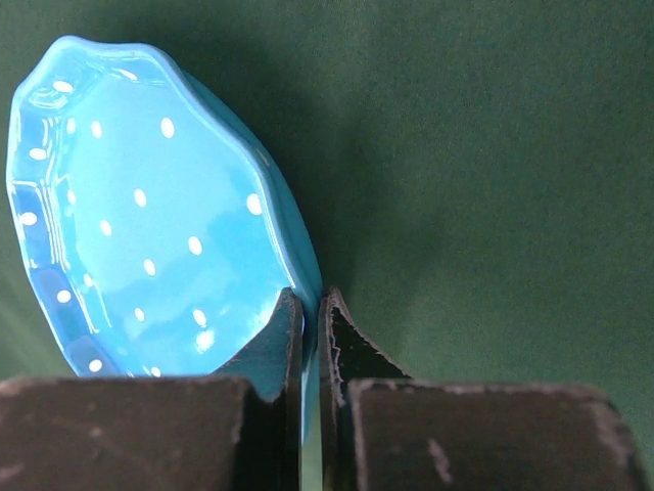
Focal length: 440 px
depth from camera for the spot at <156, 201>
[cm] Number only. 19
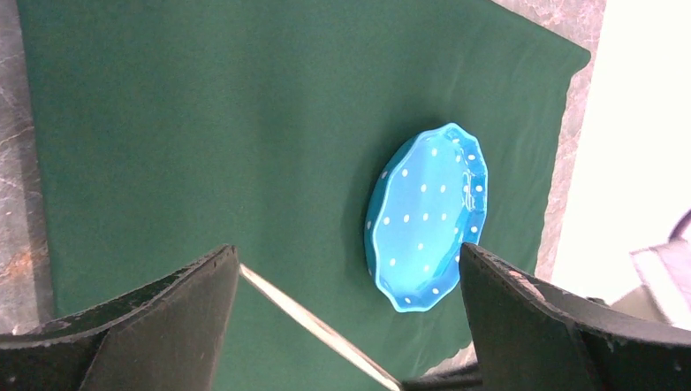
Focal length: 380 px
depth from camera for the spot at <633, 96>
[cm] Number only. 70
